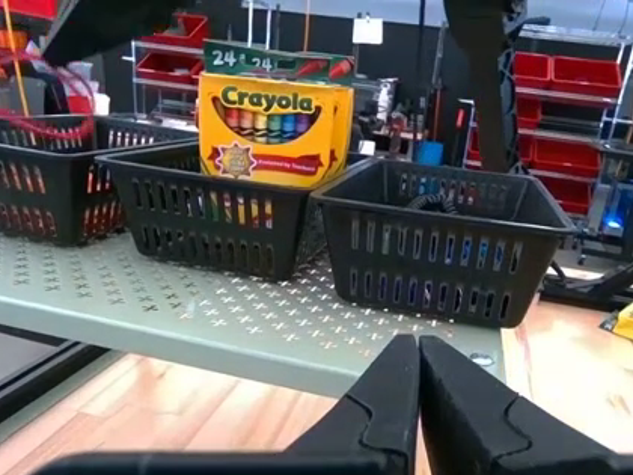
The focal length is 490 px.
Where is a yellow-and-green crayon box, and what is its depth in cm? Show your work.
Position in the image: (275, 125)
Edges: (199, 124), (348, 139)
Size in the image = sqrt((348 - 199)**2 + (139 - 124)**2) = 150 px
Physical size ~ 8.5 cm
Depth = focal length * physical size / size in the image = 490 * 8.5 / 150 = 27.8 cm
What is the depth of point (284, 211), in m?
0.227
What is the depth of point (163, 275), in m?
0.241
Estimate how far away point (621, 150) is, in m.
3.488
